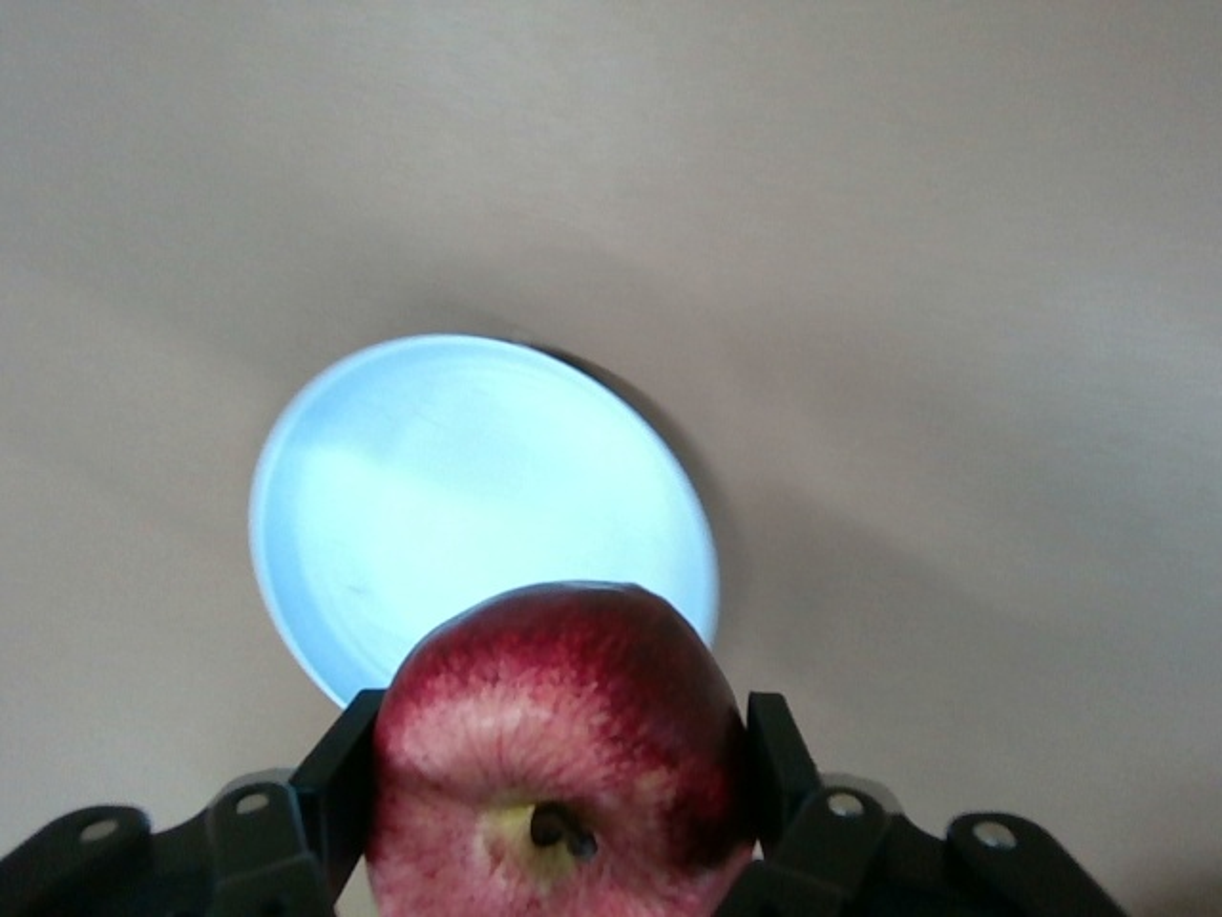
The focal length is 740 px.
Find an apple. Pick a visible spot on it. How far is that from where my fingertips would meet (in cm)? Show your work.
Where the fingertips would meet: at (570, 746), depth ≈ 16.4 cm
Apple: at (562, 736), depth ≈ 11.5 cm
Forward = object depth − fingertip depth = 11.5 − 16.4 = -4.9 cm
Right of the fingertips ≈ 0.2 cm
Down from the fingertips ≈ -2.0 cm
Distance = √(forward² + right² + down²) = √((-4.9)² + 0.2² + (-2.0)²) = 5.3 cm
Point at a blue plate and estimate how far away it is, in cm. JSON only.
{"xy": [447, 472], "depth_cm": 31.8}
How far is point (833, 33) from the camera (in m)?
0.248
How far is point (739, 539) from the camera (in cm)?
31.0
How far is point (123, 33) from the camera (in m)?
0.289
